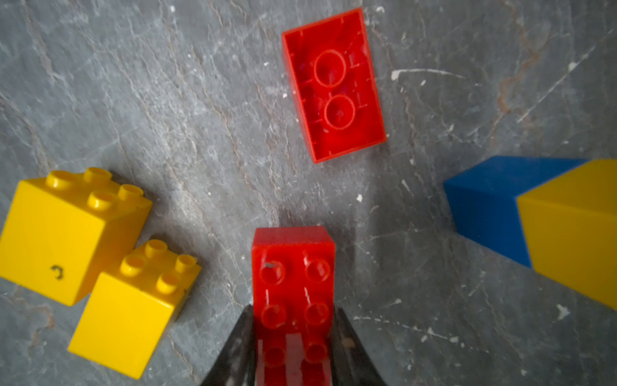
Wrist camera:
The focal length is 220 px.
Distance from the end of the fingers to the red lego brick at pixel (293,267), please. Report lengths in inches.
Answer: 1.2 inches.
